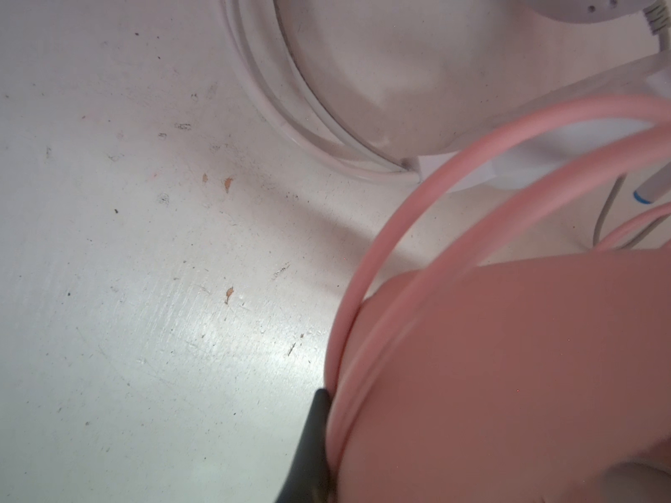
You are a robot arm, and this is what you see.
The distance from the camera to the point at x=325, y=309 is 7.8 in.
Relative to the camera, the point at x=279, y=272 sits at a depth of 7.2 in.
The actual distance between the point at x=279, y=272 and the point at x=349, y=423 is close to 4.9 in.
